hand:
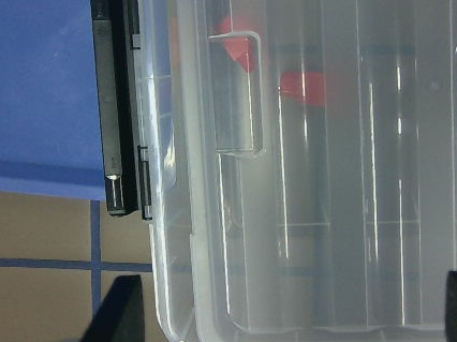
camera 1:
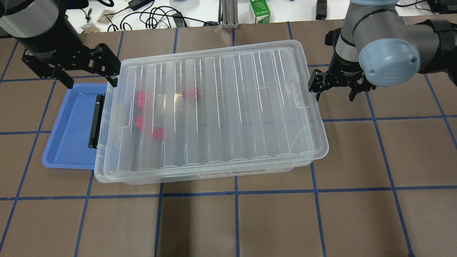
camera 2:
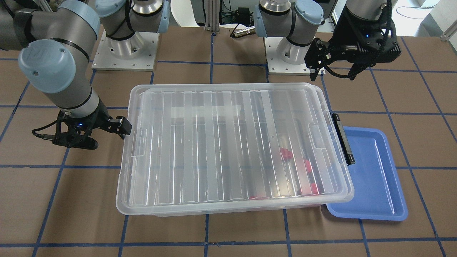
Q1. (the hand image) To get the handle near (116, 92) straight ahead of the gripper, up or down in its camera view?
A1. Head up to aim at the handle near (116, 92).

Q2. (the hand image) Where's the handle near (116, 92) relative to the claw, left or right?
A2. Looks like left.

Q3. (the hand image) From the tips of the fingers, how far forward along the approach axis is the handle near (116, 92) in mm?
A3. The handle near (116, 92) is 199 mm ahead.

